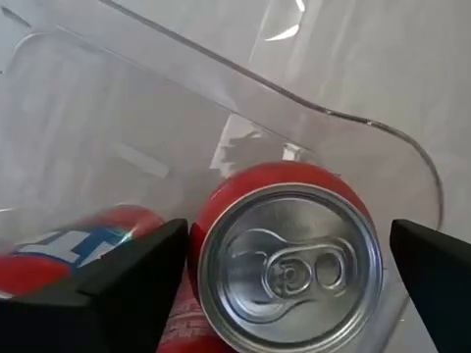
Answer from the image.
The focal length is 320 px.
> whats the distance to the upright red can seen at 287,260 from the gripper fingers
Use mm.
17 mm
